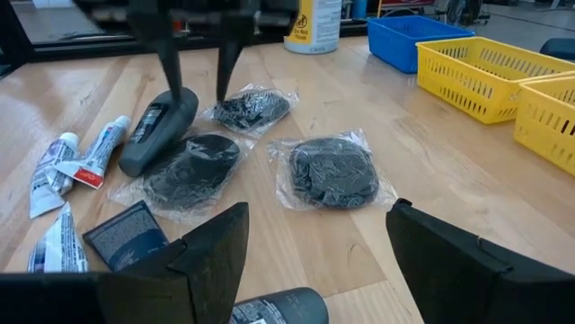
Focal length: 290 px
- farthest of the point at 110,230 and the point at 96,163: The point at 96,163
- measured distance the point at 385,63 to the dark bottle at 161,130: 392 mm
- depth at the dark bottle at 161,130: 275 mm
- lens-to-point at 16,17 distance: 504 mm
